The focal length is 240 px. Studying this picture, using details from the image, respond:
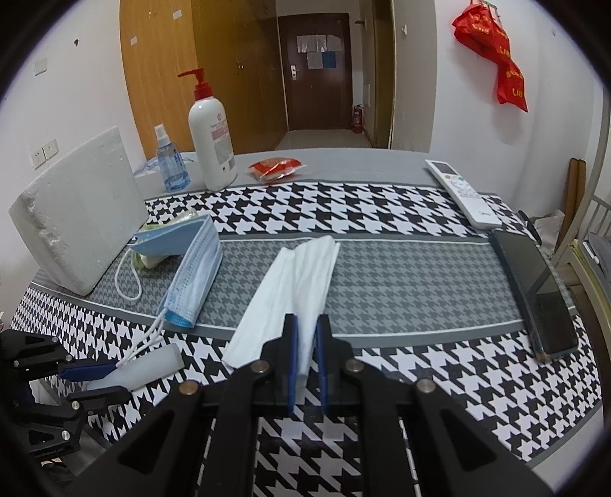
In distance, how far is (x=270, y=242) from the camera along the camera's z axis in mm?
238

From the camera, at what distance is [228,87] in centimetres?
129.4

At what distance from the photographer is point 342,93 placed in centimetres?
289.1

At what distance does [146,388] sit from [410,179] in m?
0.416

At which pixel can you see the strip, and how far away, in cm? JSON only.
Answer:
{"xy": [149, 364], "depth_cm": 13.1}

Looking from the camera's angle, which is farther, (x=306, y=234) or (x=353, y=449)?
(x=306, y=234)

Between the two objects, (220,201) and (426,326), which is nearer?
(426,326)

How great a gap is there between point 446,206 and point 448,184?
4.1cm

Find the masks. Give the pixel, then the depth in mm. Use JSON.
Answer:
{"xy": [190, 263], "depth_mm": 168}

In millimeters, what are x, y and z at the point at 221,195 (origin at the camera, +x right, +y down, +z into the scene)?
(-126, -96, 327)

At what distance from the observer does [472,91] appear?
0.739 m

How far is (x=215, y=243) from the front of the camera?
200mm

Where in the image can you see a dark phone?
(535, 290)

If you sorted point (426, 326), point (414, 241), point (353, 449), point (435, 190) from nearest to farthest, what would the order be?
point (353, 449)
point (426, 326)
point (414, 241)
point (435, 190)

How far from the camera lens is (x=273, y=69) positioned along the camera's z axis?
2.302 meters

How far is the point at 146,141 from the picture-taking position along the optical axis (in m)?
1.208

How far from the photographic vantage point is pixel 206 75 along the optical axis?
0.990 metres

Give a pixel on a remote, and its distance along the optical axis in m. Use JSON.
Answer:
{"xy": [463, 193], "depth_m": 0.258}

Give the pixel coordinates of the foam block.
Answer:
(76, 218)

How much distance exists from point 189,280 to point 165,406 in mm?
125

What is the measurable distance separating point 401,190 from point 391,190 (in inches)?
0.58

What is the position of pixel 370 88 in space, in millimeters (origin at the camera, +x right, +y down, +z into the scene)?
(807, -2160, 2276)
